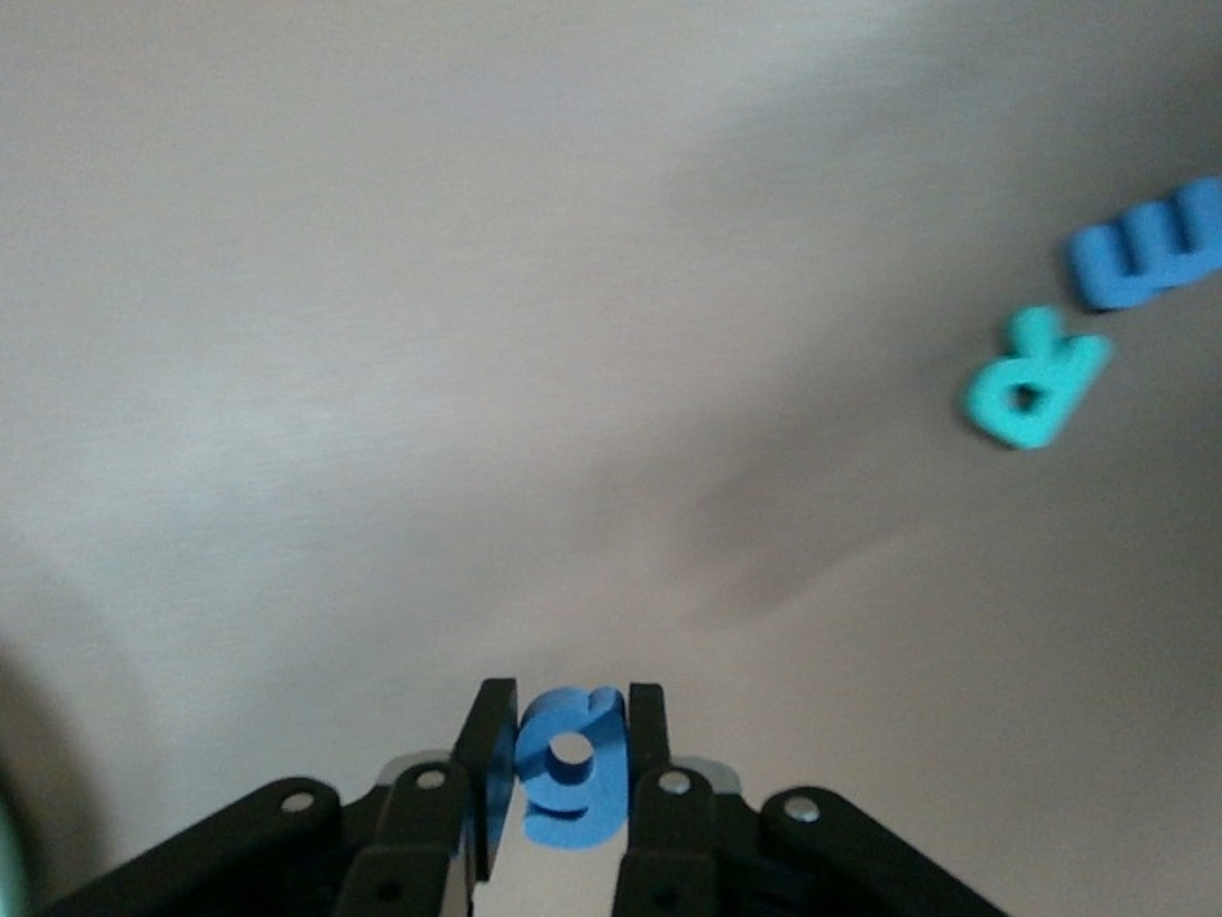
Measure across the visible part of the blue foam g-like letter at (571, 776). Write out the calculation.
Real span ≈ 3.2 cm
Endpoints: (568, 688), (575, 848)
Span in pixels = sqrt((575 - 568)^2 + (848 - 688)^2) = 160 px
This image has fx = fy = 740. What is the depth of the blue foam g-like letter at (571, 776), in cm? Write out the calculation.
Depth = focal length * real span / span in pixels = 740 * 3.2 / 160 = 14.8 cm
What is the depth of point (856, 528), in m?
0.220
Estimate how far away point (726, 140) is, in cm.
19.6
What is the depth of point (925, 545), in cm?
22.1
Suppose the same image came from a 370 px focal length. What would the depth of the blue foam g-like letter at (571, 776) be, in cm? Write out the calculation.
Depth = focal length * real span / span in pixels = 370 * 3.2 / 160 = 7.4 cm
